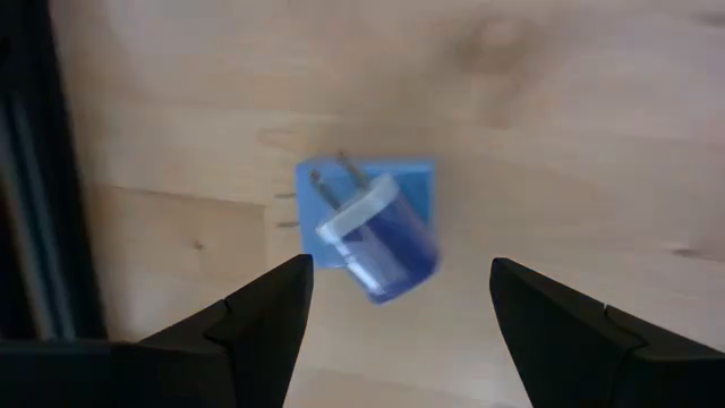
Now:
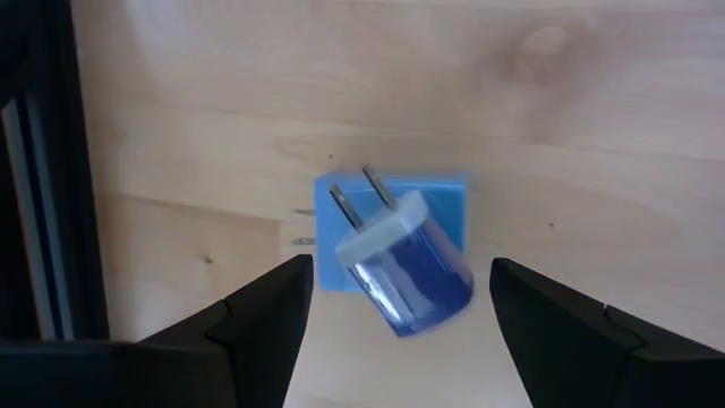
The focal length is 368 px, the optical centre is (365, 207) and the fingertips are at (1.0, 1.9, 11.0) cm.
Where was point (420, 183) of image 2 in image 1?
[390, 166]
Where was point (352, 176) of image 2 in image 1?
[330, 161]
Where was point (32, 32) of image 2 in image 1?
[13, 31]
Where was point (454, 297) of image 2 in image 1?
[422, 266]
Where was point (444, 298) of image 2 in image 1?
[413, 267]
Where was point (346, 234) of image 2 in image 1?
[325, 214]
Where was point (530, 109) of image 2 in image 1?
[489, 97]
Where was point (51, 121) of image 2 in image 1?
[38, 118]
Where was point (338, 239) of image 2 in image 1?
[318, 219]
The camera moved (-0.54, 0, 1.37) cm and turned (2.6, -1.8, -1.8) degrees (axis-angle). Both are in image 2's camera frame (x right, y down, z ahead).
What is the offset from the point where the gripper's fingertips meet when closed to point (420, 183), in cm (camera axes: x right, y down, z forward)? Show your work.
In image 1: (390, 166)
Lens distortion: small
Corrected for the turn = (390, 166) rotated by (-2.6, 1.8, 1.8) degrees = (403, 184)
Parallax in x = 403 - 420 = -17 px
Pixels from centre = 403 - 365 = 38 px
Depth = (focal length * move right - pixels from centre * move ahead) / parallax = (368 * (-0.54) - 38 * 1.37) / (-17) = (-198.72 - 52.06) / (-17) = -250.78 / (-17) = 14.8 cm
Right of the camera = (x - centre x) * depth / focal length = (420 - 365) * 14.8 / 368 = 2.2 cm
Down from the camera = (y - centre y) * depth / focal length = (183 - 207) * 14.8 / 368 = -1.0 cm
Offset = (right, down, depth) - fingertips = (2.2, -1.0, 14.8) - (1.0, 1.9, 11.0) = (1.2, -2.9, 3.8) cm
Between the fingers? no
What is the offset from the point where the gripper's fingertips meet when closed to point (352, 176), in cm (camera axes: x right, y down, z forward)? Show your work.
In image 1: (330, 161)
Lens distortion: small
Corrected for the turn = (330, 161) rotated by (-2.6, 1.8, 1.8) degrees = (343, 177)
Parallax in x = 343 - 352 = -9 px, too small to triangulate
Depth ~ 15.8 cm
Right of the camera = (x - centre x) * depth / focal length = (352 - 365) * 15.8 / 368 = -0.6 cm
Down from the camera = (y - centre y) * depth / focal length = (176 - 207) * 15.8 / 368 = -1.3 cm
Offset = (right, down, depth) - fingertips = (-0.6, -1.3, 15.8) - (1.0, 1.9, 11.0) = (-1.6, -3.2, 4.8) cm
Between the fingers? no
